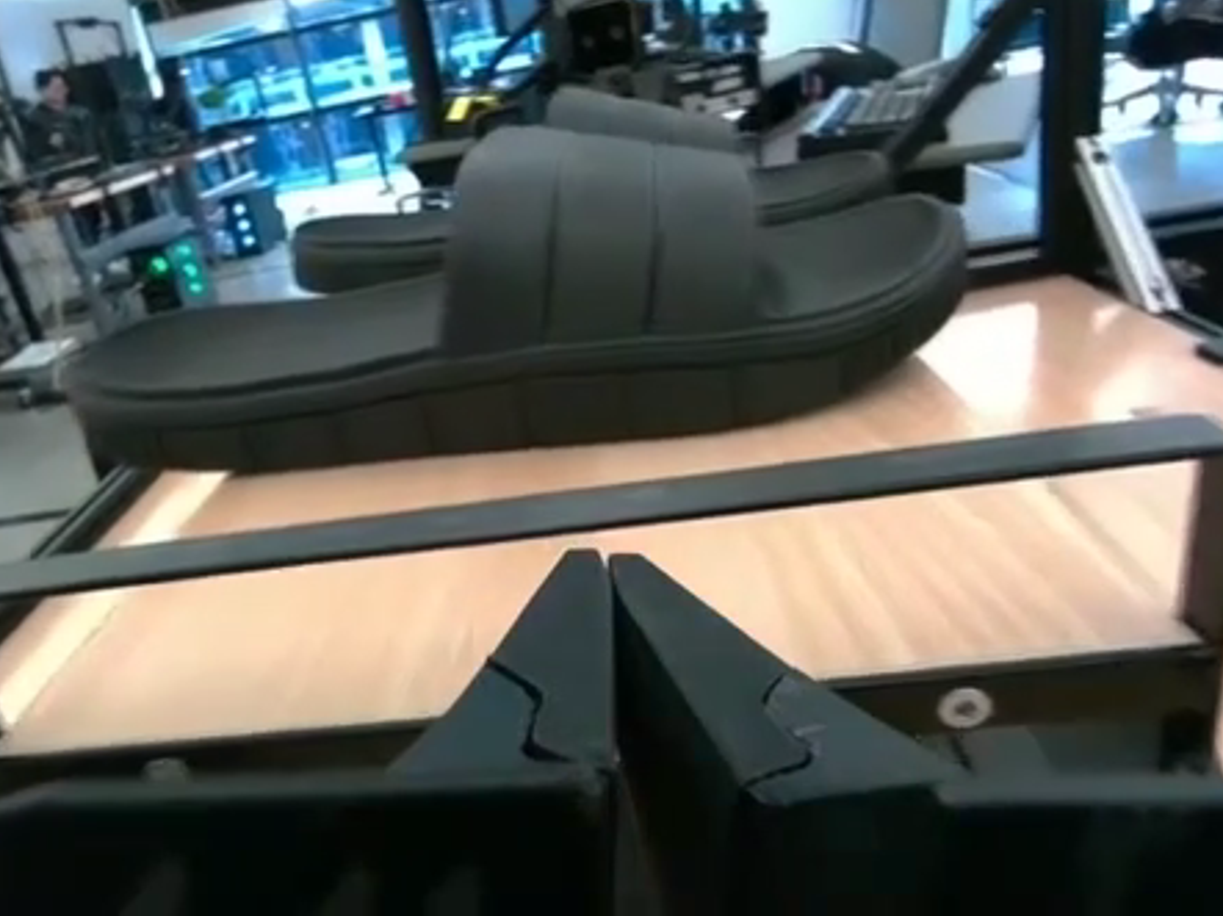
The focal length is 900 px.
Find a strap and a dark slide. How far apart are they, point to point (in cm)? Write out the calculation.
Strap: pixel (607, 222), depth: about 19.0 cm
Dark slide: pixel (623, 316), depth: about 18.9 cm
Gap in the image plane: about 2.0 cm
Depth gap = 19.0 - 18.9 = 0.1 cm
Distance = sqrt(gap in the image plane^2 + depth gap^2) = sqrt(2.0^2 + 0.1^2) = 2.0 cm
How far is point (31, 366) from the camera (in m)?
3.84
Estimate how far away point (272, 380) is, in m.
0.20
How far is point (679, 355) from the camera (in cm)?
18.8
